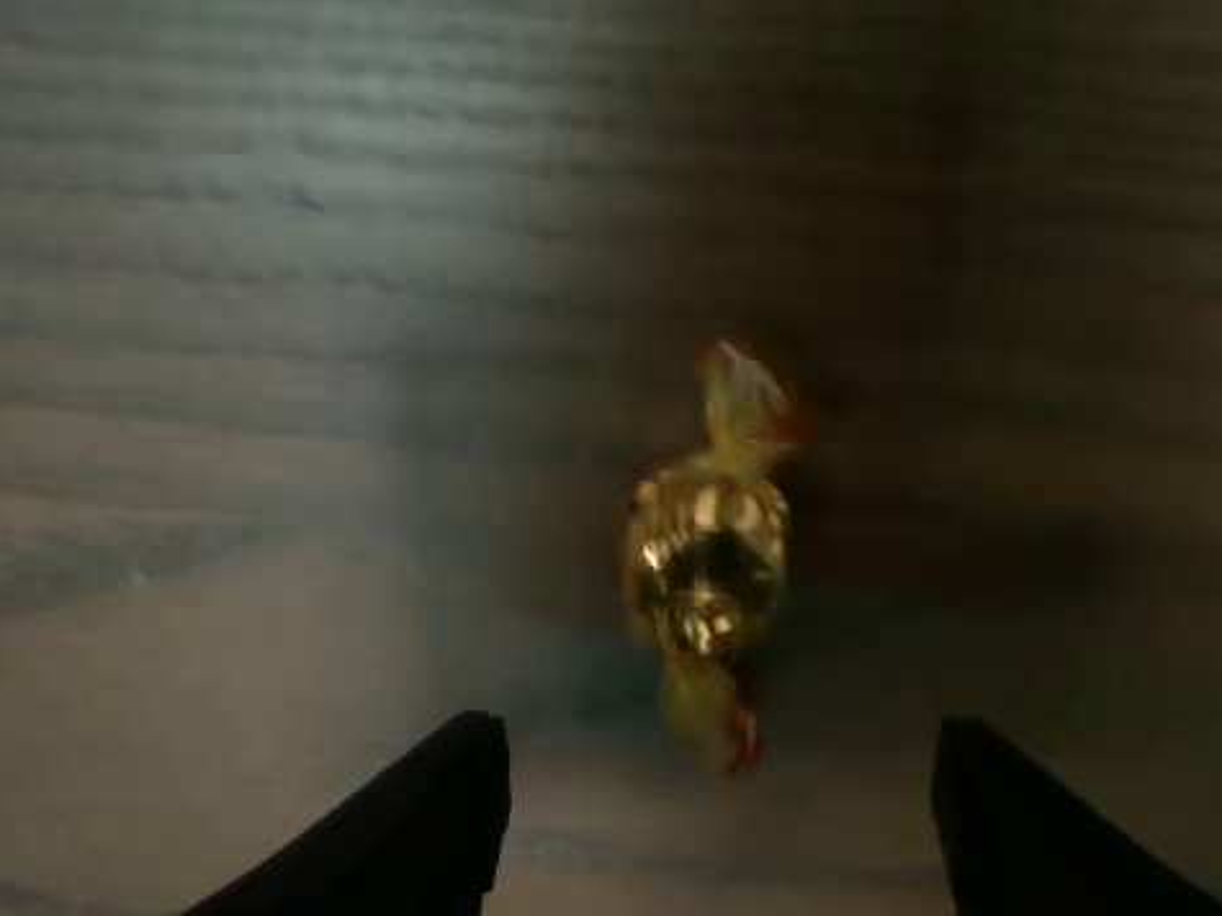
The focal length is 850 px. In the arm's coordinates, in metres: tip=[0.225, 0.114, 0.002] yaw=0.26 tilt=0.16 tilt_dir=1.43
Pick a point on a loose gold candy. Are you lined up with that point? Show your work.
Loose gold candy: at (706, 572)
Where the gripper would land: (731, 681)
Error right in the picture ≈ -0.004 m
Error up in the picture ≈ 0.018 m
Picture right, in the arm's axes = (cos(yaw), sin(yaw)) = (cos(0.26), sin(0.26)) = (0.966, 0.257)
Picture up, in the arm's axes = (-sin(yaw), cos(yaw)) = (-0.257, 0.966)
Move = error right * picture right + error up * picture up = -0.004 * (0.966, 0.257) + 0.018 * (-0.257, 0.966) = (-0.008, 0.016) m
Goal = tip + move = (0.225, 0.114) + (-0.008, 0.016) = (0.217, 0.130) m
Length of the move = sqrt((-0.008)^2 + 0.016^2) = 0.018 m
Lined up (within 0.02 m)? 0.018 < 0.02, so yes
